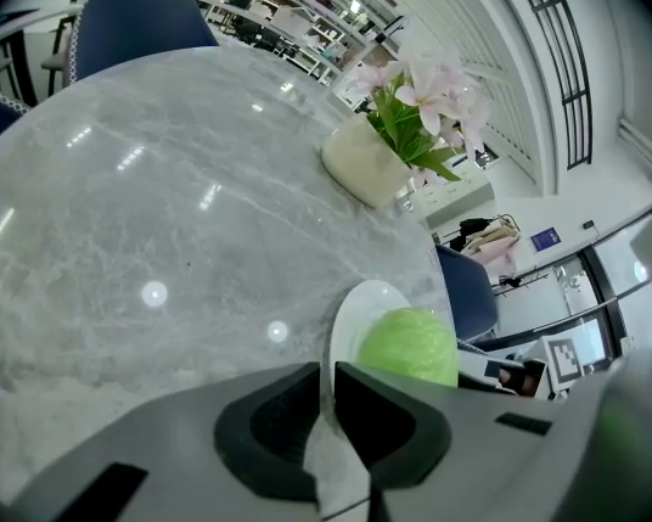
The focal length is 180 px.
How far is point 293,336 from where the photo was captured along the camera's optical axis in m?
0.11

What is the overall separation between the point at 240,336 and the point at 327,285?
8.0 centimetres

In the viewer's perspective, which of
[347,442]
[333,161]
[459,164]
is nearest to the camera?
[347,442]

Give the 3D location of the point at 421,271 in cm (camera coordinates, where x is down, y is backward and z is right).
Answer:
(1.8, -31.2, 17.3)

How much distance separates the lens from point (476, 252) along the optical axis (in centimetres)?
243.4

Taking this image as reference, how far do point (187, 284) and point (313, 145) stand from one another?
0.785 ft

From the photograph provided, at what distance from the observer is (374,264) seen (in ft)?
0.69

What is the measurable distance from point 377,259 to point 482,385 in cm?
18.6

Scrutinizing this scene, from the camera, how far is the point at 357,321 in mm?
145

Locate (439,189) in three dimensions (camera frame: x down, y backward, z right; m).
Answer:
(-1.545, -3.431, 2.372)

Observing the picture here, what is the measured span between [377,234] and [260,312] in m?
0.19

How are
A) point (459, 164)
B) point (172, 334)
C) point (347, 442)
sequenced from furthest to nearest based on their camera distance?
point (459, 164)
point (347, 442)
point (172, 334)

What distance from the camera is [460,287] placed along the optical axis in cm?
59.5

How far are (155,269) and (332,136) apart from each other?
0.24 metres

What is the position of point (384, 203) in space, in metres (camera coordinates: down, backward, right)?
(-0.087, -0.268, 0.089)

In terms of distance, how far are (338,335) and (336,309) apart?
0.93 inches

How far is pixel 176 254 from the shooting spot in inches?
3.40

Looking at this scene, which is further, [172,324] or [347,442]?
[347,442]

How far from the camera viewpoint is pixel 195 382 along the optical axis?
67 millimetres

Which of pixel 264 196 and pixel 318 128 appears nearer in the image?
pixel 264 196

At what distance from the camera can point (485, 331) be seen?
46.6cm

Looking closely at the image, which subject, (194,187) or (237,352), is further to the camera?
(194,187)

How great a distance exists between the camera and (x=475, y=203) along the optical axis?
3.00 m
